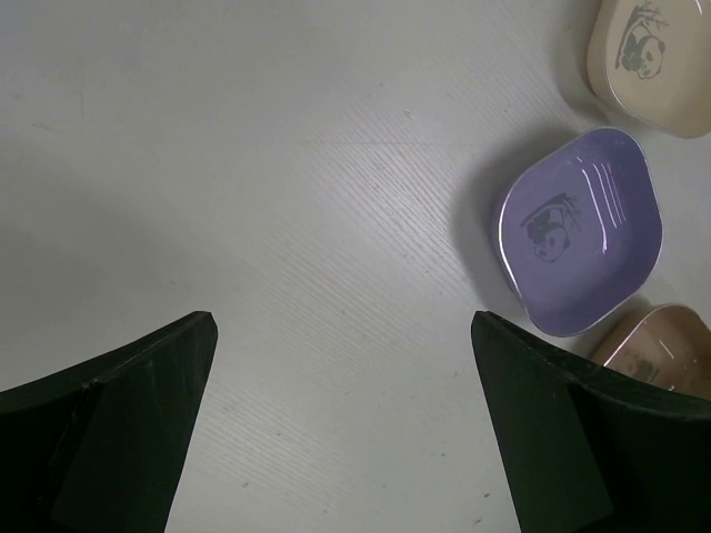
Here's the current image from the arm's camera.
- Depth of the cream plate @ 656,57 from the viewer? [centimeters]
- 35.4 cm
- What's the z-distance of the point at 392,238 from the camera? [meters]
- 0.314 m
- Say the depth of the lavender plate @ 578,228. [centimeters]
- 36.2 cm
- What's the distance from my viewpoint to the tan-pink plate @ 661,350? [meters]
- 0.420 m
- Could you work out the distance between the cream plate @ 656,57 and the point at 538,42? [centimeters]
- 11.7 cm
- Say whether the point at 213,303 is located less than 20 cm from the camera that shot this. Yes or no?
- no
